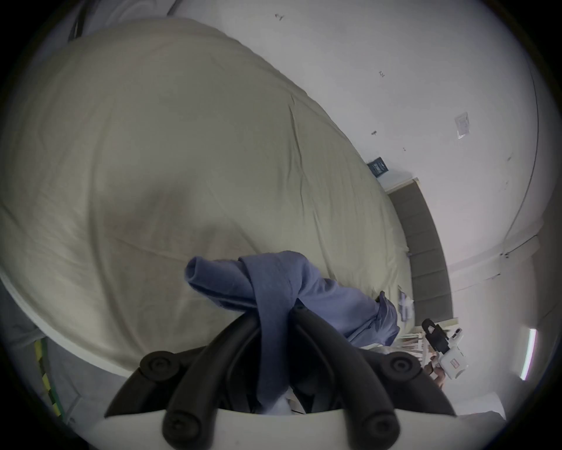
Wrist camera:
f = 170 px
Q: Give me the range from the camera to the surface at (183, 127). Measure in millimeters. Number only.
A: 216
Q: From where this photo was taken, how far away is the surface at (285, 183)? Measure in millimeters. Number only.
A: 334
Q: What's the length of the vector from the surface at (281, 134) to the surface at (144, 249)? Measure in millimeters. Number only.
A: 394
Q: How far does the surface at (281, 134) lie from the point of view of this shot? Measure in millimeters. Number only.
A: 393
Q: What is the distance between the camera and the surface at (144, 249)? Measure in millimeters. Number only.
A: 140
